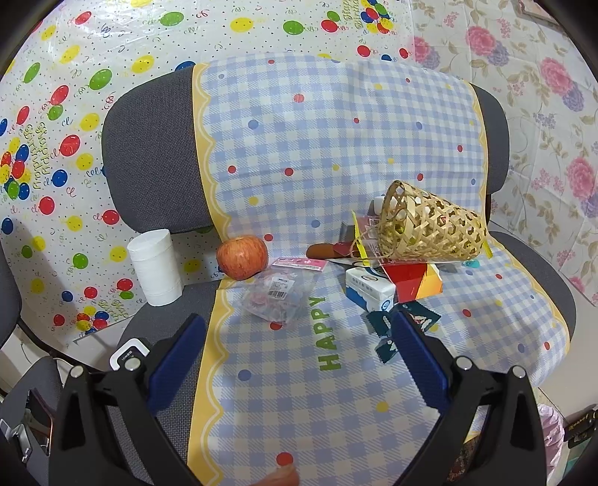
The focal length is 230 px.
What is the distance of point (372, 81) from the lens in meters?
0.302

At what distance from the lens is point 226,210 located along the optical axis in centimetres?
34.7

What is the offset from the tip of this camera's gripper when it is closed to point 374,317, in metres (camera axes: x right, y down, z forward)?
(0.087, 0.039, 0.115)

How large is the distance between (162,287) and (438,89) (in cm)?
62.7

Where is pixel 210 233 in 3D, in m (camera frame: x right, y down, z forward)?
(-0.216, -0.047, 0.535)

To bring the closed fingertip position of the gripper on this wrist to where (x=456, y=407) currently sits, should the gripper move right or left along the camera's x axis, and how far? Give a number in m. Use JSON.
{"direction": "right", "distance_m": 0.046}

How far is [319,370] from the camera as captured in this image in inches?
8.91

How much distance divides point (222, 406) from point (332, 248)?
28.7 centimetres

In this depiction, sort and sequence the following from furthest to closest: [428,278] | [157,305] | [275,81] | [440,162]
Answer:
[440,162]
[157,305]
[275,81]
[428,278]

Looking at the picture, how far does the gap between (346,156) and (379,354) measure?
11.19 inches

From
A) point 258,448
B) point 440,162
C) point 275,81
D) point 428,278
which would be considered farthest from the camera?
point 440,162

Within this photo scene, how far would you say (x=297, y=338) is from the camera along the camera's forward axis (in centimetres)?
26.6

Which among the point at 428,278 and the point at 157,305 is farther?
the point at 157,305

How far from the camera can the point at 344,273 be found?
34.7cm

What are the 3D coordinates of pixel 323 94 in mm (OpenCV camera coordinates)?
(37, -239, 287)

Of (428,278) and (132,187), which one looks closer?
(428,278)

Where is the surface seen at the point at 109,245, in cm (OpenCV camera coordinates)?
(-44.4, -1.7, 40.7)

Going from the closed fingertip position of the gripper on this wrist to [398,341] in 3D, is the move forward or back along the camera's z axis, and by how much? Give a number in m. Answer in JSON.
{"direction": "back", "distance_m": 0.033}

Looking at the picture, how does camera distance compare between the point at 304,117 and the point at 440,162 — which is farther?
the point at 440,162

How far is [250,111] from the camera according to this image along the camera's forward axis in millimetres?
287

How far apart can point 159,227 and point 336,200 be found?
29.8 cm

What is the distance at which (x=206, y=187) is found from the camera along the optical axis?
0.320 meters

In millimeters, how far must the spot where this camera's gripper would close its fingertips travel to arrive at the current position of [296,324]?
163

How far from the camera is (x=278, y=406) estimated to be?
0.197 metres

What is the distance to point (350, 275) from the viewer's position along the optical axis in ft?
0.929

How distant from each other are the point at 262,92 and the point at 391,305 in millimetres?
343

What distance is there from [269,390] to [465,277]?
1.125 ft
